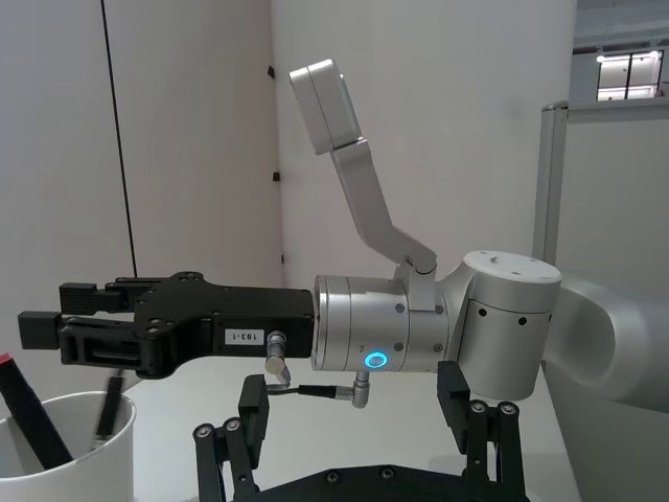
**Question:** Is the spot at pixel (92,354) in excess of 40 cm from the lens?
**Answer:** No

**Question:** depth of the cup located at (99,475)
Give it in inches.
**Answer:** ~9.7 in

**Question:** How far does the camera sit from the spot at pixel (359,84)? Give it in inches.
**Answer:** ~30.2 in

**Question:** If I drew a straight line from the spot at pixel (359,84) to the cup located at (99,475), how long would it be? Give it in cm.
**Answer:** ~70.7 cm

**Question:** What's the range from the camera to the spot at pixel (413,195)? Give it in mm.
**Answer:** ~785 mm

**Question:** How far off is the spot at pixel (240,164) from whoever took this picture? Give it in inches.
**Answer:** ~28.8 in

